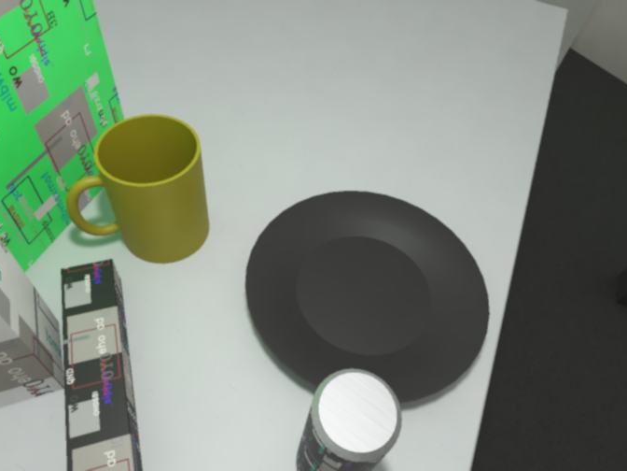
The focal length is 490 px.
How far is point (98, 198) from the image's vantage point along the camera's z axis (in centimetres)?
52.3

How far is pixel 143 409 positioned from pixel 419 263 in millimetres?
297

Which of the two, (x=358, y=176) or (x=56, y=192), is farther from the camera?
(x=358, y=176)

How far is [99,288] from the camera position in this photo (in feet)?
1.364

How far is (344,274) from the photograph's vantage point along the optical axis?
1.615 feet

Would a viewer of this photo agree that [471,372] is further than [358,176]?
No

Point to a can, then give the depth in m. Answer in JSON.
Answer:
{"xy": [349, 423], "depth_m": 0.277}

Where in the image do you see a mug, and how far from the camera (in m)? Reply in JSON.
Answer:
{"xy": [149, 208], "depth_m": 0.414}

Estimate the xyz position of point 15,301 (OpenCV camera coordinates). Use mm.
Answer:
(-207, 46, 330)

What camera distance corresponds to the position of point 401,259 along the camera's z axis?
0.510 meters

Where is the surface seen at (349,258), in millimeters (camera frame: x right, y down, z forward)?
(37, 24, 504)

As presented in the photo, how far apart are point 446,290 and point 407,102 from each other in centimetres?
30.3

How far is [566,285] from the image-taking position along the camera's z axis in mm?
1542

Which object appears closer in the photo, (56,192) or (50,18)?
(50,18)

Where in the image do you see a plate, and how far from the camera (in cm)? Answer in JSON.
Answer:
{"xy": [368, 292], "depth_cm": 48.2}

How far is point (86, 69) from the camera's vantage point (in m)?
0.442

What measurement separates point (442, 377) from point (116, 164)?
0.353 metres

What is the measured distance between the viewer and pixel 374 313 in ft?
1.538

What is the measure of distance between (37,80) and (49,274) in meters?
0.181

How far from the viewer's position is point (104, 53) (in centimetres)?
45.8
